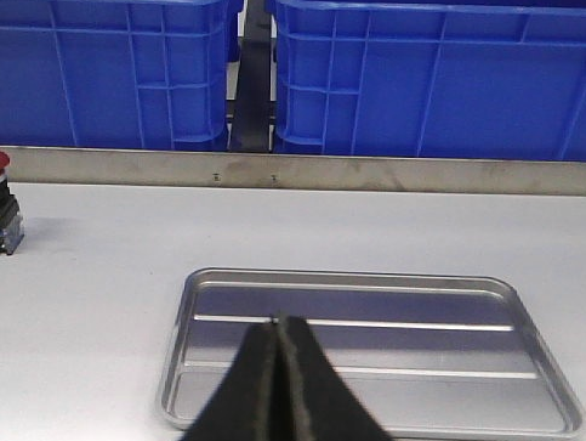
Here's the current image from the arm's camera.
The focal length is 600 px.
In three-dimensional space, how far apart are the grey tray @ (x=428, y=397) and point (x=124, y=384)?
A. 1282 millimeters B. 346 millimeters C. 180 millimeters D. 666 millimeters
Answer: C
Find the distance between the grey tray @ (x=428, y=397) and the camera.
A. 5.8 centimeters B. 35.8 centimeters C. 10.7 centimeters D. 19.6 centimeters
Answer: B
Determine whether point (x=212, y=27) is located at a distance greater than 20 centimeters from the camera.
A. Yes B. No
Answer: A
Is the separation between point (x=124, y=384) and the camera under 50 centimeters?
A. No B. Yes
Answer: B
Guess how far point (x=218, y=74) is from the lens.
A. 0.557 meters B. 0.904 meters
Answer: A
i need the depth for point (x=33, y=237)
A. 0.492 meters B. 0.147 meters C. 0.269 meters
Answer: A
